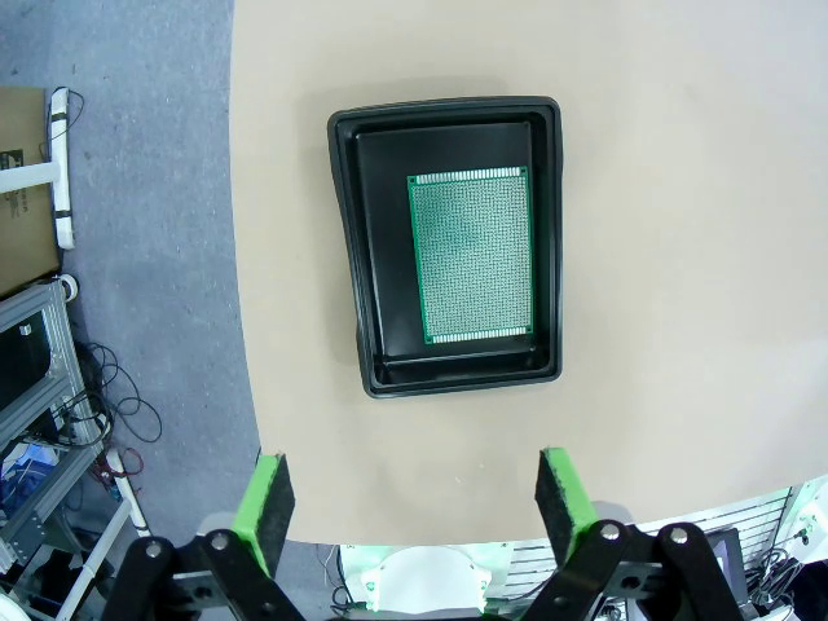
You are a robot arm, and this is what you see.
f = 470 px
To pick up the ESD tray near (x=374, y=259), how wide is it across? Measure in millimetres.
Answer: 131 millimetres
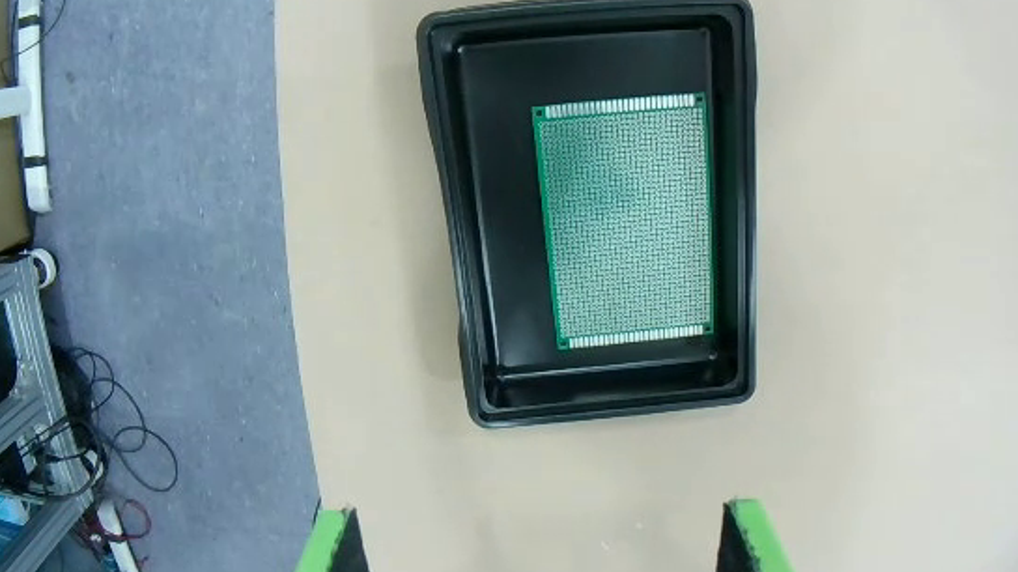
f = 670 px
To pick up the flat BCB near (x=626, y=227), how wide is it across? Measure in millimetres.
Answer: 79 millimetres
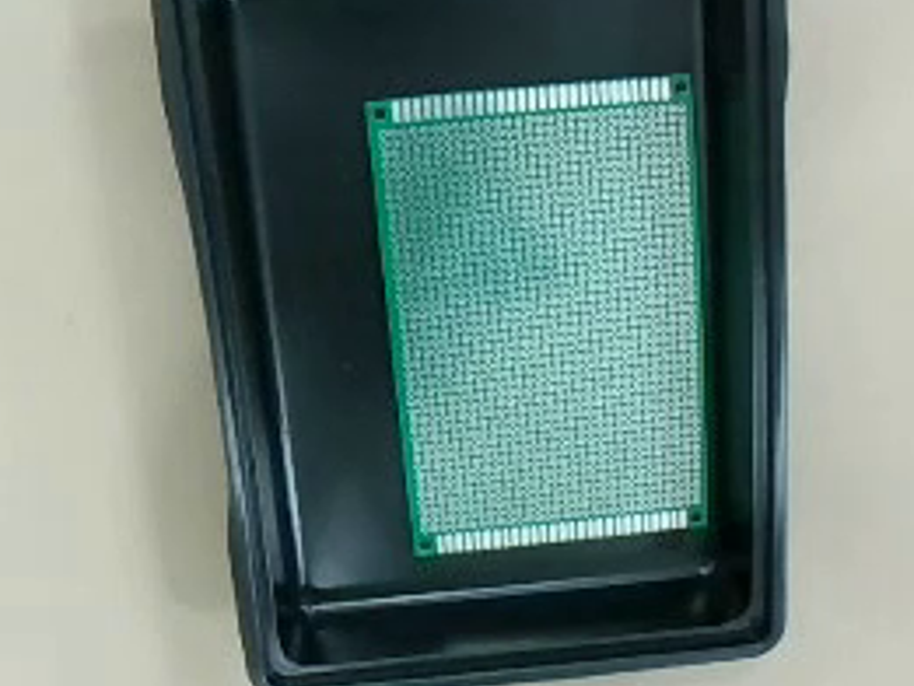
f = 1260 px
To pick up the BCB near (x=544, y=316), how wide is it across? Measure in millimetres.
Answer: 79 millimetres
